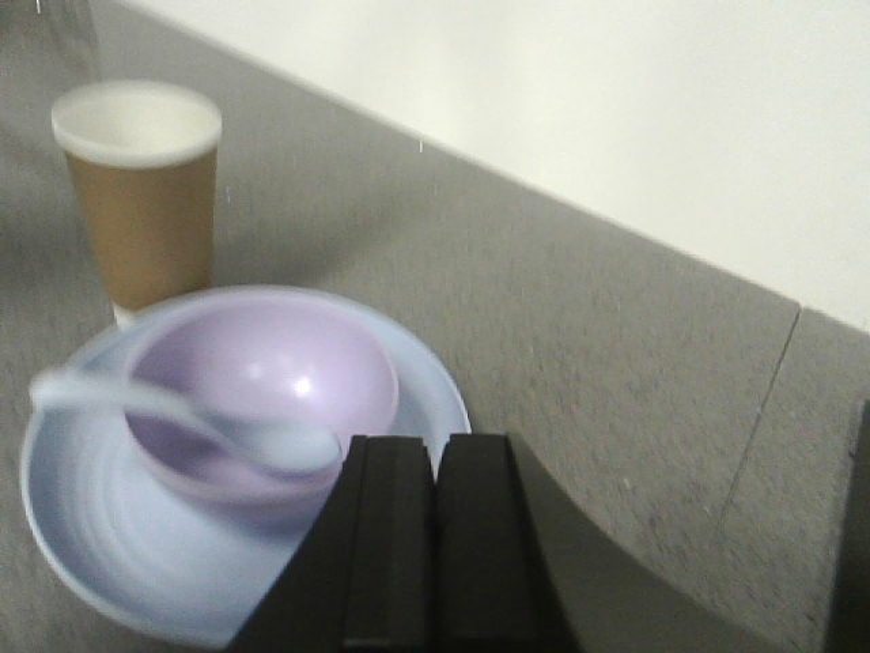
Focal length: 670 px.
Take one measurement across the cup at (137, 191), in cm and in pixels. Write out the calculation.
Real size ≈ 7.5 cm
Opposite edges: (84, 210), (215, 166)
Size in the image = √((215 - 84)² + (210 - 166)²) = 138 px
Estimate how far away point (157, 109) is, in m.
0.41
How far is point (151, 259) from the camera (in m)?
0.40
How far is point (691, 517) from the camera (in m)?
0.39
